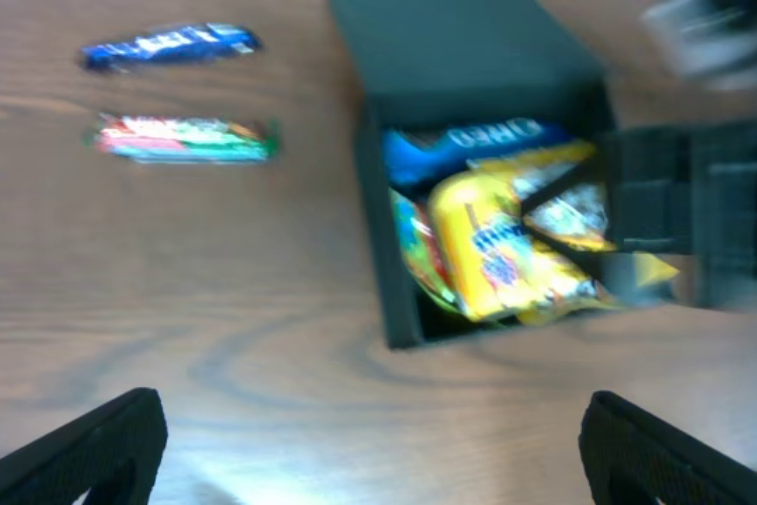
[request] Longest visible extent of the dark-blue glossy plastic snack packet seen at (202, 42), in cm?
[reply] approximately 13.5 cm
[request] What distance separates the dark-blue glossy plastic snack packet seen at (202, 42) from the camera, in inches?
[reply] approximately 14.5 in
